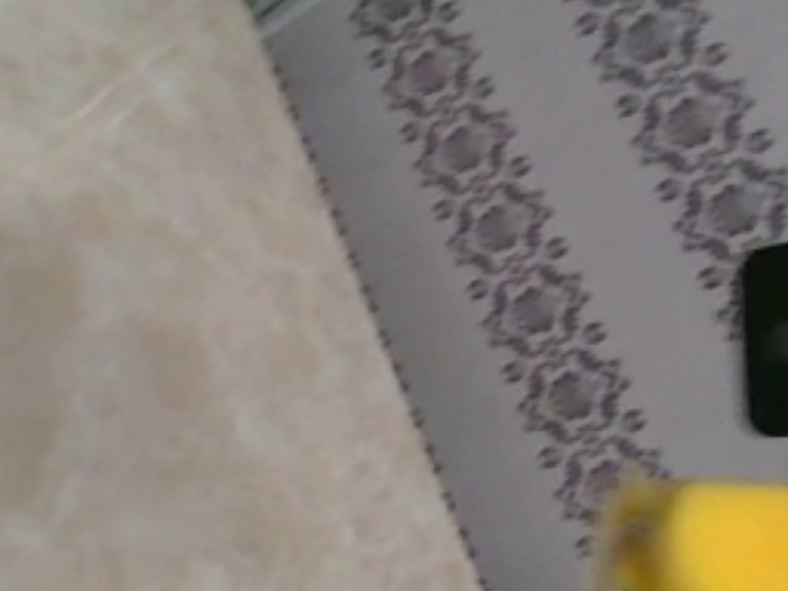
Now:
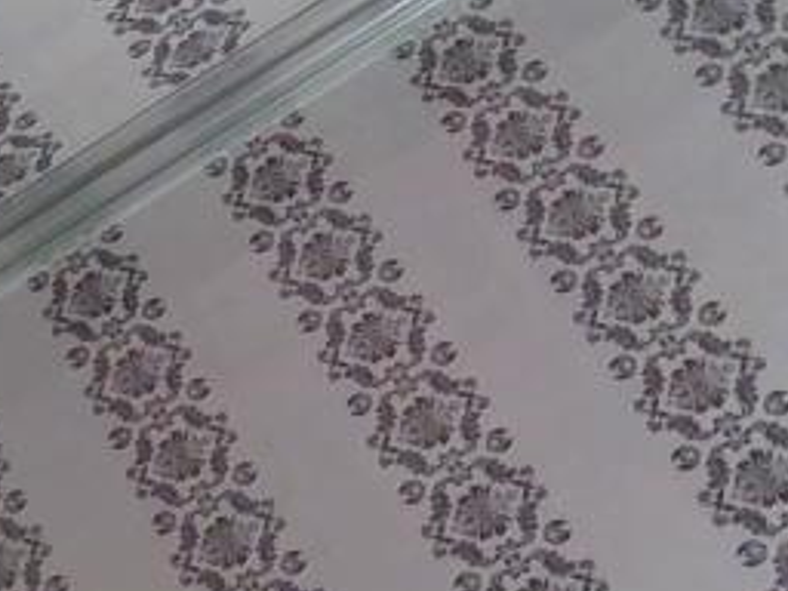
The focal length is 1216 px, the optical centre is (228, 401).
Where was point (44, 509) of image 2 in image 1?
[511, 95]
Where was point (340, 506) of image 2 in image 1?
out of view
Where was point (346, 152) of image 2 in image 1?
out of view
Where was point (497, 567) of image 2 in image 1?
out of view
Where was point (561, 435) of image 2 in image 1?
out of view
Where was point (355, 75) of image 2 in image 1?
out of view
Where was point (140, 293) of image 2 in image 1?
out of view
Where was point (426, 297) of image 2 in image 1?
out of view
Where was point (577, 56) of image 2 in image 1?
out of view
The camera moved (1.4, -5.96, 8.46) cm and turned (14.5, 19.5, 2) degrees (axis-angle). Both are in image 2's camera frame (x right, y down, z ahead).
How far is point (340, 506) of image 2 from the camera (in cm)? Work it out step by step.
Match in image 1: out of view, so can't triangulate
Depth ≈ 69.3 cm
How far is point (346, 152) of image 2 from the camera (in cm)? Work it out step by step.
Match in image 1: out of view, so can't triangulate
Depth ≈ 74.1 cm
